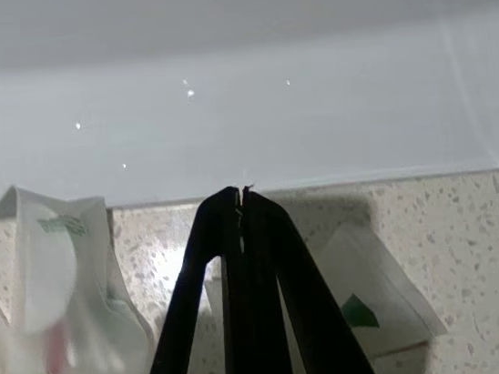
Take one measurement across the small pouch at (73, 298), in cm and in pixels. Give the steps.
Physical span ~ 5.5 cm
Edge pixels: (14, 297), (131, 300)
Apparent span = sqrt((131 - 14)**2 + (300 - 297)**2) = 117 px
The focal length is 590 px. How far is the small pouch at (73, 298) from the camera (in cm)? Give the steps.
Distance from the camera = focal length * physical span / apparent span = 590 * 5.5 / 117 = 27.7 cm
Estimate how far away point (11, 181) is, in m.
0.42
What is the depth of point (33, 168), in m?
0.42
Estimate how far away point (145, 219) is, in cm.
27.7
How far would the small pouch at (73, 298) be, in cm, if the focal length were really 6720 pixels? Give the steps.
Distance from the camera = focal length * physical span / apparent span = 6720 * 5.5 / 117 = 315.9 cm
